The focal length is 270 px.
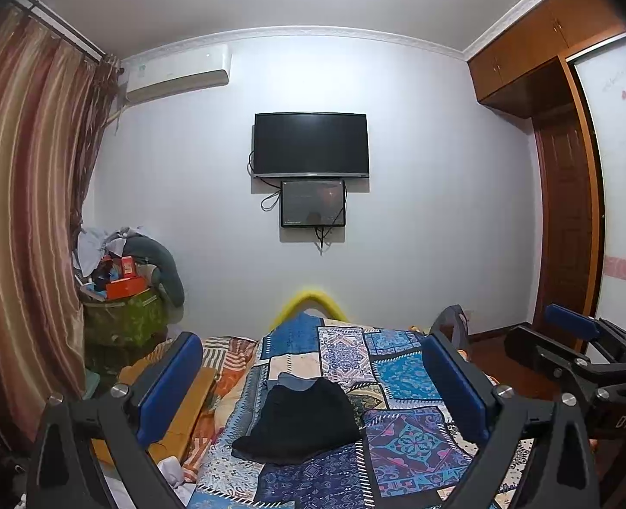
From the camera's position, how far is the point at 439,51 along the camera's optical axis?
5.169ft

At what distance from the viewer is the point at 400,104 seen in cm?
162.3

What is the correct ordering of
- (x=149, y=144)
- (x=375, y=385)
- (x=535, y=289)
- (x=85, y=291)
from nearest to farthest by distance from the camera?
(x=375, y=385)
(x=85, y=291)
(x=149, y=144)
(x=535, y=289)

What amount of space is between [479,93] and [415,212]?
127.7 cm

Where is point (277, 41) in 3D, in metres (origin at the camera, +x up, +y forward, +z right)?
(1.613, 1.519, -0.266)

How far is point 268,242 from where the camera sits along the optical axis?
5.483 feet

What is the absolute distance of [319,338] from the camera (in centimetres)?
89.9

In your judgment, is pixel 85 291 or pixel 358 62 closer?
pixel 85 291

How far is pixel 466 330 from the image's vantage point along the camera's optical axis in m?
1.60

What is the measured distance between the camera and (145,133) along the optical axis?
152.9cm

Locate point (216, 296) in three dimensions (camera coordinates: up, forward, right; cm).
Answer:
(-28.1, 168.0, -64.4)

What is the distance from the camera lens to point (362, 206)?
1.68 metres

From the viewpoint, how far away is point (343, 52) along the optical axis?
1.56 meters

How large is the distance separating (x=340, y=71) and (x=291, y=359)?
72.46 inches

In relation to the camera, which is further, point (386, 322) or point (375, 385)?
point (386, 322)

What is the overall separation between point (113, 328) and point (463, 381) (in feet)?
5.56

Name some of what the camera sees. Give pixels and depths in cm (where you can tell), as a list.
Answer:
- blue patchwork bedspread [414,438]: 40.1 cm
- wardrobe [571,239]

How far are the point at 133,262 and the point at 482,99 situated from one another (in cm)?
281.9
